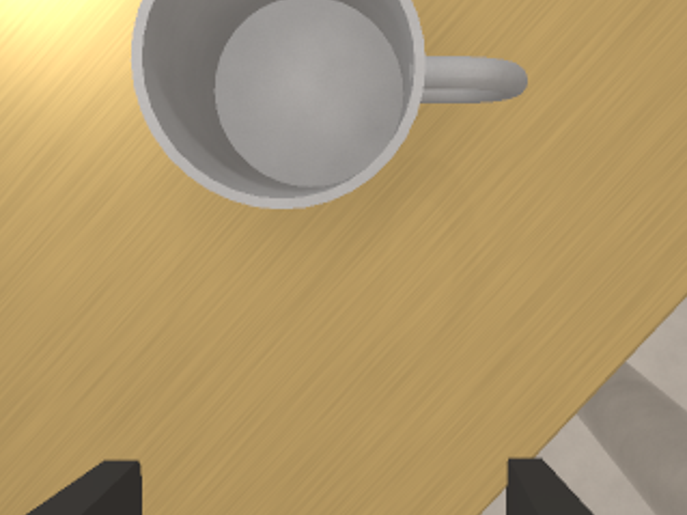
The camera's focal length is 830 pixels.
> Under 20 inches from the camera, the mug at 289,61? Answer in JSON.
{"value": true}
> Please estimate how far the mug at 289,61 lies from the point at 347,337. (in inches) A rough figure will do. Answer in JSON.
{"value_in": 5}
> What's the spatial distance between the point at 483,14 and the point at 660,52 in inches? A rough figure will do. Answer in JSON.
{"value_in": 3}
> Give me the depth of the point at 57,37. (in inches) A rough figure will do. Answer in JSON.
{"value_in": 13}
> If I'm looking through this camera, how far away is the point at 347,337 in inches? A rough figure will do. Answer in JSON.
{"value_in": 14}
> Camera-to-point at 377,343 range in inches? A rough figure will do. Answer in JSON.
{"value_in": 14}
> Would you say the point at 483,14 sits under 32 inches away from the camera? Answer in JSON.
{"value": true}
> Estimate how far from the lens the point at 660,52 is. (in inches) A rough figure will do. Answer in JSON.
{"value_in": 13}
